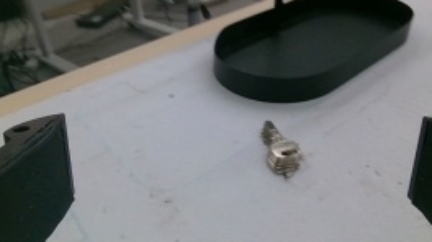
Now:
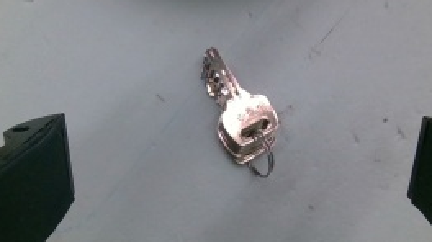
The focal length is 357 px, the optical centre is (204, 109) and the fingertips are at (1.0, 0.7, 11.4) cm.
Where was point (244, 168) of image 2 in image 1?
[280, 176]
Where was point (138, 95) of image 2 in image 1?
[223, 139]
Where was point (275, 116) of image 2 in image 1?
[301, 149]
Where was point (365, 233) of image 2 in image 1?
[354, 215]
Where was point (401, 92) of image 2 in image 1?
[378, 155]
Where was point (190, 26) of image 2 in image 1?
[257, 116]
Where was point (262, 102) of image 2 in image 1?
[294, 143]
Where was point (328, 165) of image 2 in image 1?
[331, 182]
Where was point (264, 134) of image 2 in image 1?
[294, 156]
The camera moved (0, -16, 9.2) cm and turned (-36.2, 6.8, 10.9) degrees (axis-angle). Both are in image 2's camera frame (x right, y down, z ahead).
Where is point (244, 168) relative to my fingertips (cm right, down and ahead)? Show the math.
Same point in image 1: (280, 176)
Lens distortion: small
Without the rotation = (280, 176) rotated by (36.2, -6.8, -10.9) degrees = (230, -73)
Parallax in y = -73 - 168 = -241 px
Pixels from centre = -73 - 109 = -182 px
Depth = (focal length · move down - pixels from centre · move ahead) / parallax = (357 · (-16) - (-182) · 9.2) / (-241) = (-5712 - (-1674.4)) / (-241) = -4037.6 / (-241) = 16.8 cm
Right of the camera = (x - centre x) · depth / focal length = (244 - 204) · 16.8 / 357 = 1.9 cm
Down from the camera = (y - centre y) · depth / focal length = (168 - 109) · 16.8 / 357 = 2.8 cm
From the fingertips = (right, down, depth) - fingertips = (1.9, 2.8, 16.8) - (1.0, 0.7, 11.4) = (0.9, 2.1, 5.4) cm
Between the fingers? no
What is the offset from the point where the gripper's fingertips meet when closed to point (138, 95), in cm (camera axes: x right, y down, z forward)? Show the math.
Same point in image 1: (223, 139)
Lens distortion: small
Without the rotation = (223, 139) rotated by (36.2, -6.8, -10.9) degrees = (160, -108)
Parallax in y = -108 - 95 = -203 px
Pixels from centre = -108 - 109 = -217 px
Depth = (focal length · move down - pixels from centre · move ahead) / parallax = (357 · (-16) - (-217) · 9.2) / (-203) = (-5712 - (-1996.4)) / (-203) = -3715.6 / (-203) = 18.3 cm
Right of the camera = (x - centre x) · depth / focal length = (138 - 204) · 18.3 / 357 = -3.4 cm
Down from the camera = (y - centre y) · depth / focal length = (95 - 109) · 18.3 / 357 = -0.7 cm
From the fingertips = (right, down, depth) - fingertips = (-3.4, -0.7, 18.3) - (1.0, 0.7, 11.4) = (-4.4, -1.4, 6.9) cm
Between the fingers? no
